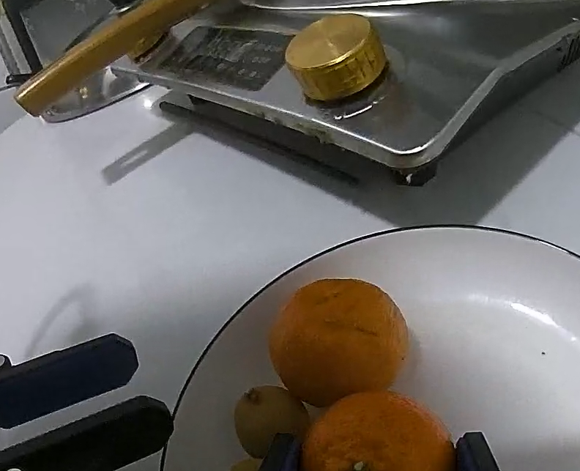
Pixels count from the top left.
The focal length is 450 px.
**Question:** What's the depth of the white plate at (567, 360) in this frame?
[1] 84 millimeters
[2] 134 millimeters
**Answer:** [2] 134 millimeters

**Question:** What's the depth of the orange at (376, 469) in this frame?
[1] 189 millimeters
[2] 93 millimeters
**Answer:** [2] 93 millimeters

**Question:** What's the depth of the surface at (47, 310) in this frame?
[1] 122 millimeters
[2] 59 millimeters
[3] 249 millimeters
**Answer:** [3] 249 millimeters

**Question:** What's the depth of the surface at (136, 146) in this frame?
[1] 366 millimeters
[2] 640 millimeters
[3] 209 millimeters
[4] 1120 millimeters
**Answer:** [1] 366 millimeters

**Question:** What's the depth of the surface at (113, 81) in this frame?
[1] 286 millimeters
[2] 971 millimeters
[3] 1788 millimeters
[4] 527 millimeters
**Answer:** [4] 527 millimeters

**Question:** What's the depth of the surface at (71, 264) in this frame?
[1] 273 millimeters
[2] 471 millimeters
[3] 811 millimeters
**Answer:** [1] 273 millimeters

